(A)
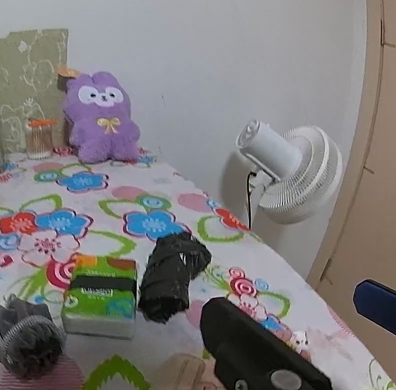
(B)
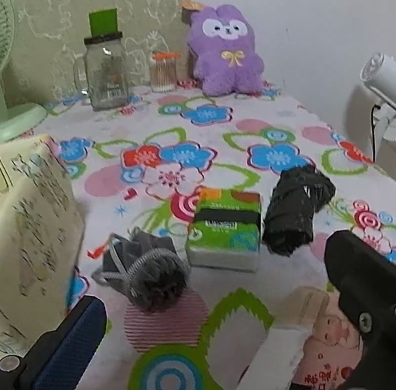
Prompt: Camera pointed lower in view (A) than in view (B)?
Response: no

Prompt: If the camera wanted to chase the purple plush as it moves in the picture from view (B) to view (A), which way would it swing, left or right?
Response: left

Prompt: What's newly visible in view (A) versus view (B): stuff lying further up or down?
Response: up

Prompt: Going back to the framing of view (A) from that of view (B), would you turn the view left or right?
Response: right

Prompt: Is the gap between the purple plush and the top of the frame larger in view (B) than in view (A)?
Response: no

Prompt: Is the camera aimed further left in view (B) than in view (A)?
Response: yes

